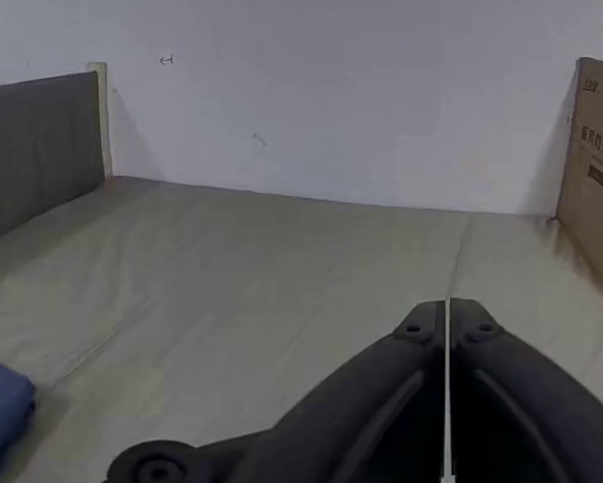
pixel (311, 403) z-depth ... 0.075 m.
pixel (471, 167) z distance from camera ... 1.118 m.
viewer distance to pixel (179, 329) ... 0.718 m.
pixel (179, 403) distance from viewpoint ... 0.573 m.
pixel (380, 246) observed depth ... 0.986 m.
